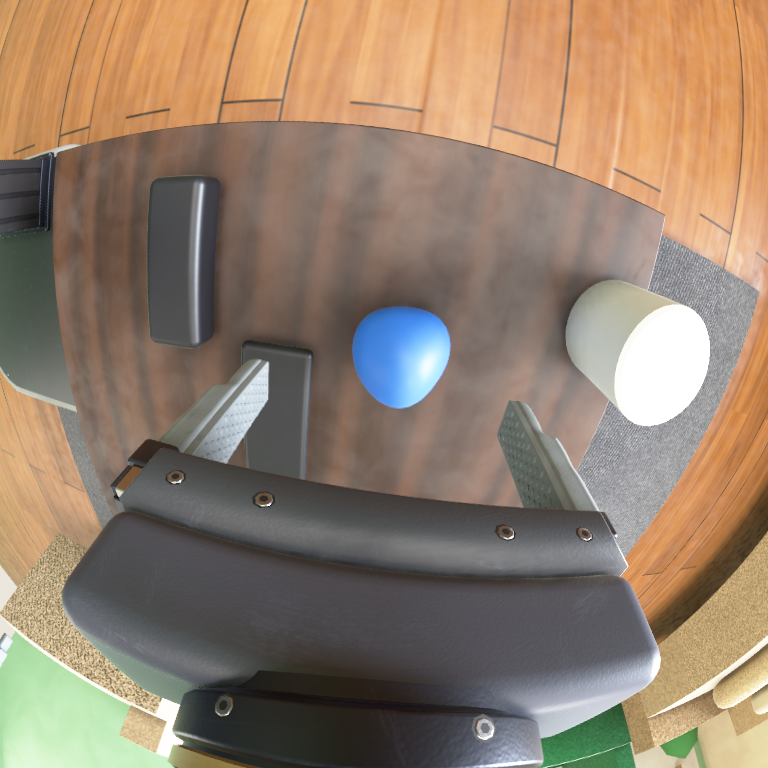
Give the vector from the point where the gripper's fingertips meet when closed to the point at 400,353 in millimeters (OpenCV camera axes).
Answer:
(8, -25, 45)

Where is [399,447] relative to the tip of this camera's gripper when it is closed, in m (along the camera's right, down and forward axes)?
(0.012, 0.048, 0.149)

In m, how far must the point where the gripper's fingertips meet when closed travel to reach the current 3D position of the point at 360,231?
0.137

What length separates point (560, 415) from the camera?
0.958 feet

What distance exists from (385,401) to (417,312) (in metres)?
0.060

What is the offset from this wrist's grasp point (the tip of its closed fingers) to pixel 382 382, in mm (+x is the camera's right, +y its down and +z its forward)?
(-2, -8, 54)

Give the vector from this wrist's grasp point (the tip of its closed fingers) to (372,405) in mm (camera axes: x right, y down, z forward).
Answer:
(-11, 10, 133)

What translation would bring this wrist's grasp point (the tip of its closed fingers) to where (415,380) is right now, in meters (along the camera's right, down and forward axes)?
(0.017, -0.009, 0.049)

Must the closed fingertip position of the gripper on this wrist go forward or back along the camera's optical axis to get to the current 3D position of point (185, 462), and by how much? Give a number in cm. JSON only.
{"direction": "back", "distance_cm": 9.2}

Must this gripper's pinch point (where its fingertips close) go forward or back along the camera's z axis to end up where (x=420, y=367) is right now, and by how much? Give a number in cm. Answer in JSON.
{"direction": "forward", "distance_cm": 4.7}

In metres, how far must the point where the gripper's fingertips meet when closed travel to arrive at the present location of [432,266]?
0.127

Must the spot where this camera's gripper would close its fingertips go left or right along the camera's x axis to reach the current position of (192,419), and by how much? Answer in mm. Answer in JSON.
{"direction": "left", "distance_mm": 64}

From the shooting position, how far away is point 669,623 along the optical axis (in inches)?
51.96

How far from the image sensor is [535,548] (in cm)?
6.5

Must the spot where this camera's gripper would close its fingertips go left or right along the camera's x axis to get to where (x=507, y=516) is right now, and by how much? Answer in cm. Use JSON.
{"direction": "right", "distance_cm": 2.6}

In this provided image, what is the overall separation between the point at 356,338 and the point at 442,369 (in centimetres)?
5.8

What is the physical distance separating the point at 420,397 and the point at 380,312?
0.059 meters

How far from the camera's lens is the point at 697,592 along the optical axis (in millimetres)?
1181

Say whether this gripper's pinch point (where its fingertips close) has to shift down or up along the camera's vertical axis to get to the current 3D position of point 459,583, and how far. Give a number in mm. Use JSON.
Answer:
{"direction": "down", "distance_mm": 28}

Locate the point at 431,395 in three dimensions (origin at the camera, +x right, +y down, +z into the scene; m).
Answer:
(0.038, 0.009, 0.290)
